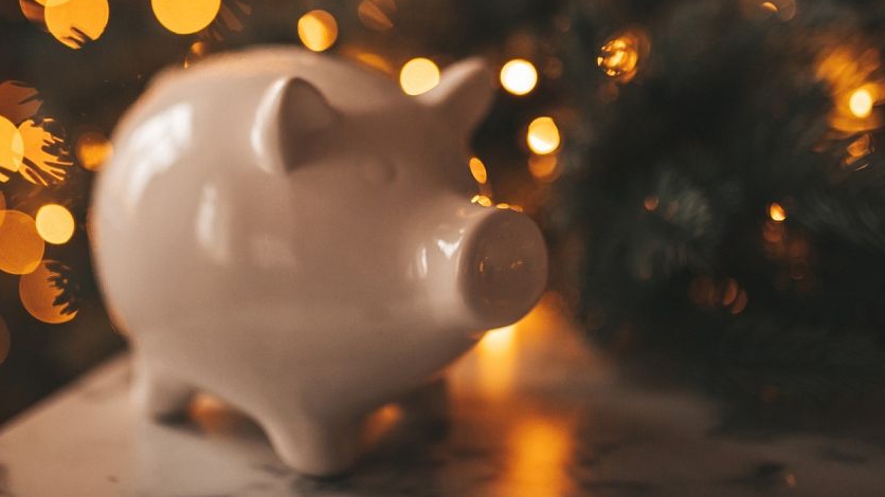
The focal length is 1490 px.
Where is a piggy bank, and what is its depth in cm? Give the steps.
Pixel: (304, 242)
Edges: (94, 234), (544, 253)
Apparent size = √((544 − 94)² + (253 − 234)²) = 450 px
Actual size ≈ 13.5 cm
Depth = focal length × actual size ÷ apparent size = 1490 × 13.5 ÷ 450 = 44.7 cm
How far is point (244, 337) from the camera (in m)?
0.452
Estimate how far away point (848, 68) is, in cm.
55.0
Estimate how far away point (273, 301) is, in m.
0.441
